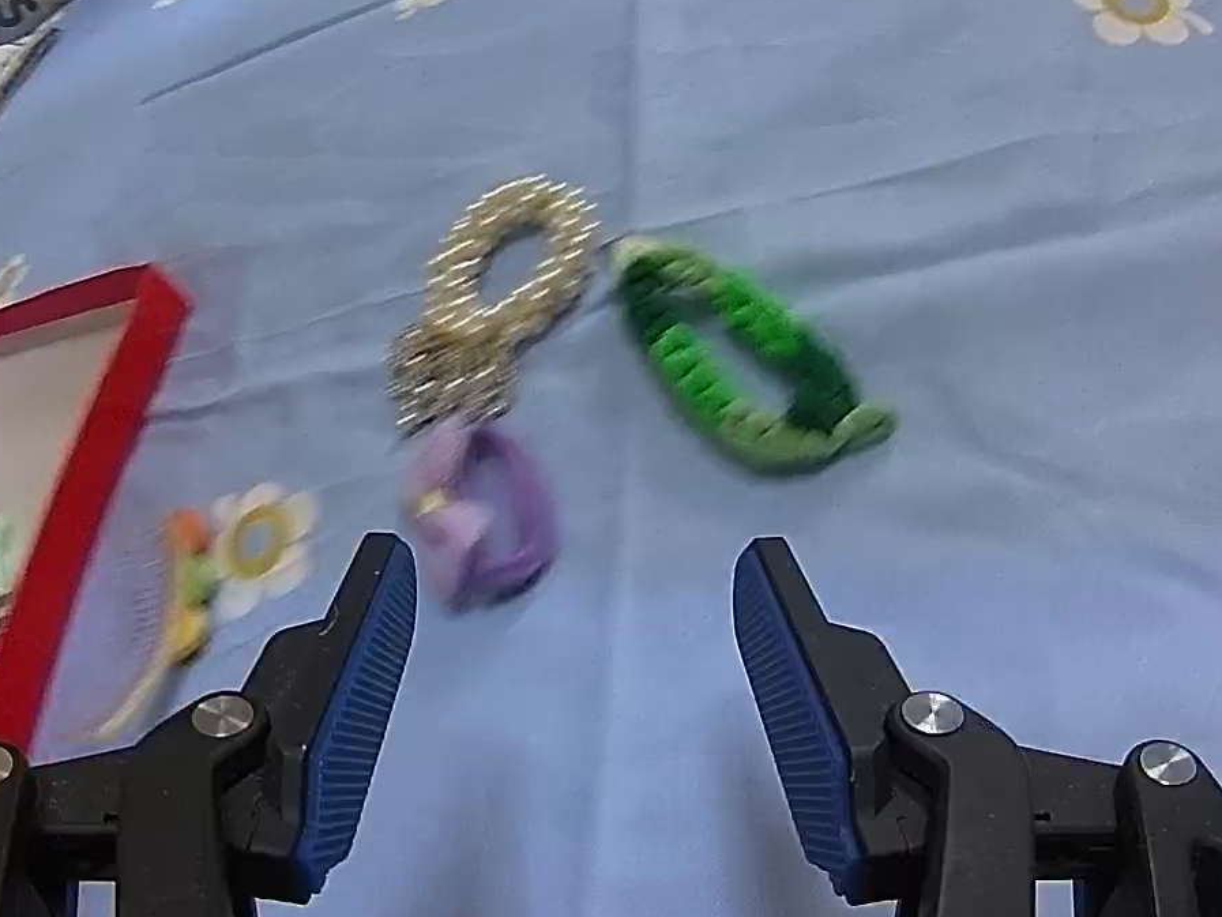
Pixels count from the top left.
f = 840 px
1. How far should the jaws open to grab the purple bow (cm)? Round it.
4
